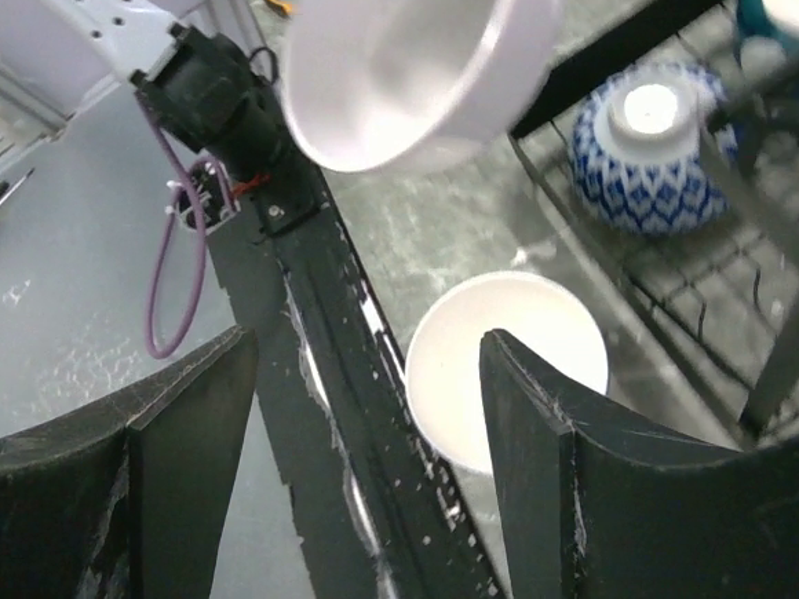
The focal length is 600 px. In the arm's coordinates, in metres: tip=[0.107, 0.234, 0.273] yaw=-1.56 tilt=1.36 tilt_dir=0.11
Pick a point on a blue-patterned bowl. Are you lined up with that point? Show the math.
Blue-patterned bowl: pixel (645, 189)
Where the gripper would land, going straight down: (562, 473)
Gap right in the picture ≈ 0.078 m
Gap up in the picture ≈ 0.149 m
Picture right, in the arm's axes = (cos(yaw), sin(yaw)) = (cos(-1.56), sin(-1.56)) = (0.011, -1.000)
Picture up, in the arm's axes = (-sin(yaw), cos(yaw)) = (1.000, 0.011)
Move = gap right * picture right + gap up * picture up = 0.078 * (0.011, -1.000) + 0.149 * (1.000, 0.011) = (0.150, -0.076) m
New position = tip + move = (0.107, 0.234) + (0.150, -0.076) = (0.257, 0.158) m
Length of the move = sqrt(0.150^2 + (-0.076)^2) = 0.168 m
Lined up (within 0.02 m)? 0.168 >= 0.02, so no
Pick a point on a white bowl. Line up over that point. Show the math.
White bowl: pixel (422, 30)
Where the gripper would land, going straight down: (562, 473)
Gap right in the picture ≈ 0.004 m
Gap up in the picture ≈ 0.137 m
Picture right, in the arm's axes = (cos(yaw), sin(yaw)) = (cos(-1.56), sin(-1.56)) = (0.011, -1.000)
Picture up, in the arm's axes = (-sin(yaw), cos(yaw)) = (1.000, 0.011)
Move = gap right * picture right + gap up * picture up = 0.004 * (0.011, -1.000) + 0.137 * (1.000, 0.011) = (0.137, -0.002) m
New position = tip + move = (0.107, 0.234) + (0.137, -0.002) = (0.244, 0.232) m
Length of the move = sqrt(0.137^2 + (-0.002)^2) = 0.137 m
Lined up before the move (within 0.02 m)? 0.137 >= 0.02, so no
